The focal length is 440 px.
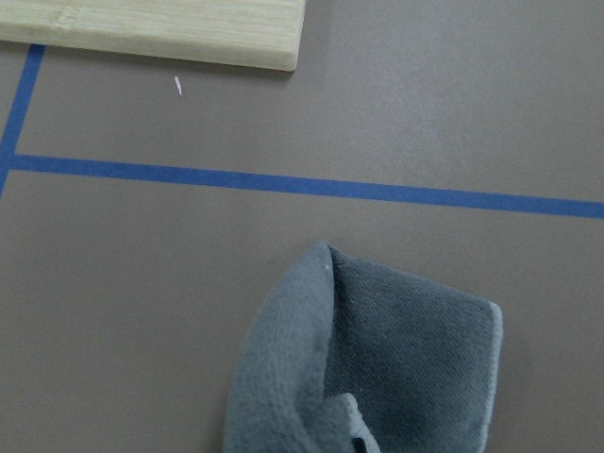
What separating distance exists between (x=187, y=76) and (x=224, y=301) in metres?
0.144

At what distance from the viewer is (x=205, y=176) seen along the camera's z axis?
25.6cm

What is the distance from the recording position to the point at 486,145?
0.265 meters

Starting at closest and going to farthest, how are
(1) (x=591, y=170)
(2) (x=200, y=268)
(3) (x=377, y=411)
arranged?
(3) (x=377, y=411) < (2) (x=200, y=268) < (1) (x=591, y=170)

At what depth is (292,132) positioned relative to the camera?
26.5 centimetres

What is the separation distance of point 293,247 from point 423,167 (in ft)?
0.299

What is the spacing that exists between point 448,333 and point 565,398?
70mm

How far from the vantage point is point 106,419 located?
0.216 m

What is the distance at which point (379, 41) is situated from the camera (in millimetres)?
286

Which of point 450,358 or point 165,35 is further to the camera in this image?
point 165,35

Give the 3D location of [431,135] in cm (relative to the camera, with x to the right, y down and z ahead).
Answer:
(7.8, -5.5, 26.6)

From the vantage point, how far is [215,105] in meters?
0.270

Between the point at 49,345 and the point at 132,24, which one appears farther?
the point at 132,24

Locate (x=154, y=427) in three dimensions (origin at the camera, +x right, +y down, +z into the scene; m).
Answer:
(-0.073, 0.100, 0.215)

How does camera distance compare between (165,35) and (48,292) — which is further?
(165,35)

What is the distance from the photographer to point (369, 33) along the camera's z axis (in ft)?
0.944

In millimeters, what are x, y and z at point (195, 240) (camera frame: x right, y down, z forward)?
(-60, 8, 244)

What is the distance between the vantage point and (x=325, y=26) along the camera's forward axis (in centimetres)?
28.8

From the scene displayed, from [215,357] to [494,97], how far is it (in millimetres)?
228

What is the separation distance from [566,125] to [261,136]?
0.618ft

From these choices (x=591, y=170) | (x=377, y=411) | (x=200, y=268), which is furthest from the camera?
(x=591, y=170)

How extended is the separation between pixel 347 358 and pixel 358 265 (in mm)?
48

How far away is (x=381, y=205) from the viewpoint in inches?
9.93
